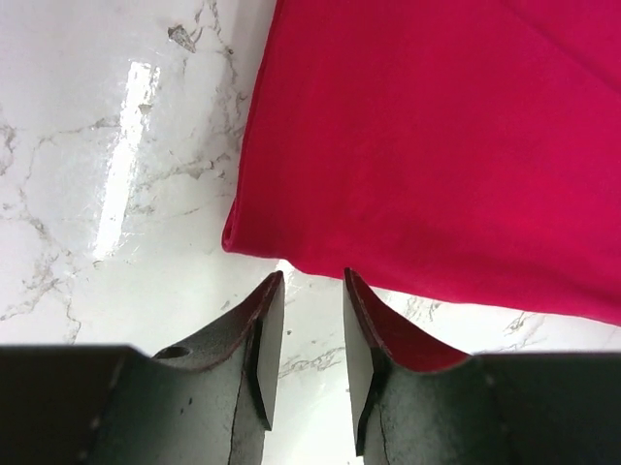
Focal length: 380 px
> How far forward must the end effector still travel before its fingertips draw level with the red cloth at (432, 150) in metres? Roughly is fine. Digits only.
0.05
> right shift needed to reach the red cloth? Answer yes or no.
Yes
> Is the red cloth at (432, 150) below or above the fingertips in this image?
Above
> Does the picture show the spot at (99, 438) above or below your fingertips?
Below
